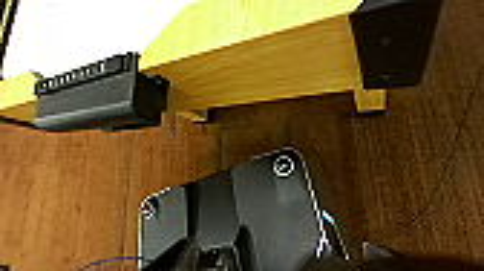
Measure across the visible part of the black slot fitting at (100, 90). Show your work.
Physical size ≈ 7.9 cm
Edge pixels: (100, 61), (100, 125)
Apparent size = 125 - 61 = 64 px
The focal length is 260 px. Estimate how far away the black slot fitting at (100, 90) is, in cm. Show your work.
Distance from the camera = focal length * physical size / apparent size = 260 * 7.9 / 64 = 32.1 cm
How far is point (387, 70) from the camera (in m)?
0.236
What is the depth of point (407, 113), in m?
0.845
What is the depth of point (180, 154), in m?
1.260
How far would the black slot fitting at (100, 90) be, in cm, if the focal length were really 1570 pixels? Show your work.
Distance from the camera = focal length * physical size / apparent size = 1570 * 7.9 / 64 = 193.8 cm
